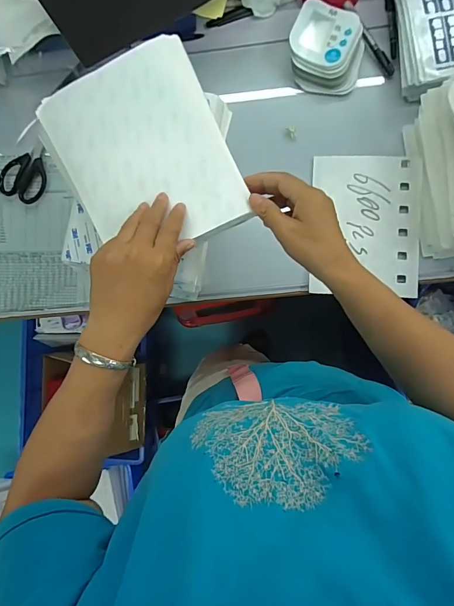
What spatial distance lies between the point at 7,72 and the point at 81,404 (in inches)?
24.48

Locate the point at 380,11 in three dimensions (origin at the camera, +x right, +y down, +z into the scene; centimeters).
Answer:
(25.5, -48.7, 64.5)

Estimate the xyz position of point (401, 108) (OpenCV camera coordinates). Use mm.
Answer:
(281, -315, 623)

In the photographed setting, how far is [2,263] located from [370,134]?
0.655 metres

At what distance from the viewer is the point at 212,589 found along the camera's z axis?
0.662 ft

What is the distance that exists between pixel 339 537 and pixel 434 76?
634mm

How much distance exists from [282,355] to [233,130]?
946 millimetres

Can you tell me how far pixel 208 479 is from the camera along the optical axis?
0.265 meters

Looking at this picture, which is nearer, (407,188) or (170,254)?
(170,254)

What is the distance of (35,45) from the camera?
1.837ft

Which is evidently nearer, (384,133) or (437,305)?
(384,133)

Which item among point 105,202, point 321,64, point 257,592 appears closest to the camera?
point 257,592

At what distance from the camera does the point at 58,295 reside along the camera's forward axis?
0.609 metres

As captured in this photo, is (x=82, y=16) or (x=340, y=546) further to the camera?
(x=82, y=16)

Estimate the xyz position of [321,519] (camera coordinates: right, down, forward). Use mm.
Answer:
(61, 140, 239)

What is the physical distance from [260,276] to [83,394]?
0.355 metres

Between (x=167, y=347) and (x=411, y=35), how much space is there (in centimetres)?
104.7

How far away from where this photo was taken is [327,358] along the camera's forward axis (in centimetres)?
135.2

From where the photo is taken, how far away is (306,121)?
2.065ft

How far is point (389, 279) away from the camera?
23.51 inches

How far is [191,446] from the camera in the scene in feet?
0.980

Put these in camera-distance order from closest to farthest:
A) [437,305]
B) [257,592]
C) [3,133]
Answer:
[257,592] → [3,133] → [437,305]

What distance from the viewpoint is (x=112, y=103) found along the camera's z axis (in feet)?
1.365
